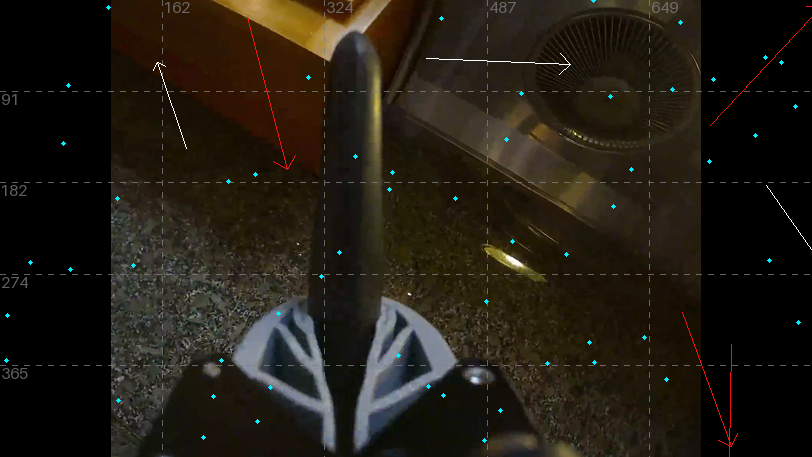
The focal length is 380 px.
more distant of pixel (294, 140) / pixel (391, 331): pixel (294, 140)
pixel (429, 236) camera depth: 594 millimeters
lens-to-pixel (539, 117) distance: 536 millimeters
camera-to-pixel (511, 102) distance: 538 millimeters
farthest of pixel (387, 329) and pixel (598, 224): pixel (598, 224)
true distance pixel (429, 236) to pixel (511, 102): 232 millimeters
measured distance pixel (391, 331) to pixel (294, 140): 461 millimeters
